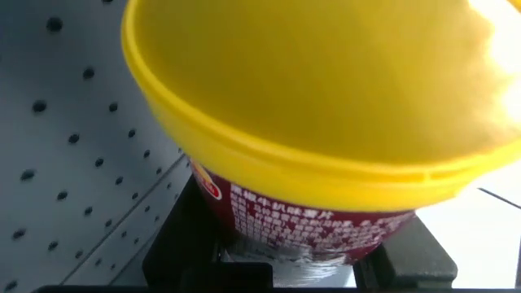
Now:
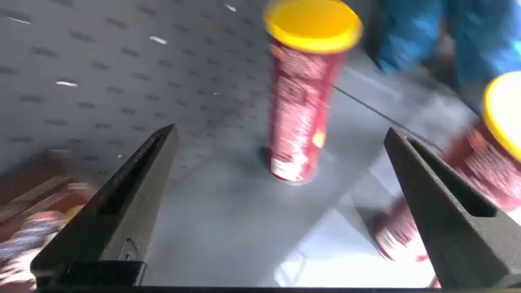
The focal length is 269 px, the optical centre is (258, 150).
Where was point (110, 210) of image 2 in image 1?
on the gripper
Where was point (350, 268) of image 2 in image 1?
out of view
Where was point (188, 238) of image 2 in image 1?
out of view
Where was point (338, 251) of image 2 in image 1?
out of view
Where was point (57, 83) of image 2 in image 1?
out of view
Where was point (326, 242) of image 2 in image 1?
out of view
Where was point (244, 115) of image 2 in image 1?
[173, 172]
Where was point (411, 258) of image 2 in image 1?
out of view
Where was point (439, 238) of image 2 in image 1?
on the gripper
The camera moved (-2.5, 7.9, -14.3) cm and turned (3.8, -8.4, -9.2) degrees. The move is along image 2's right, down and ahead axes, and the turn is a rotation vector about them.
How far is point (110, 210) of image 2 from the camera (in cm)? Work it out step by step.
Match in image 1: it moves with the camera, so can't triangulate
Depth by eye: about 8.2 cm
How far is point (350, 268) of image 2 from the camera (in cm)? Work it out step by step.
Match in image 1: out of view, so can't triangulate
Depth by eye: about 29.1 cm
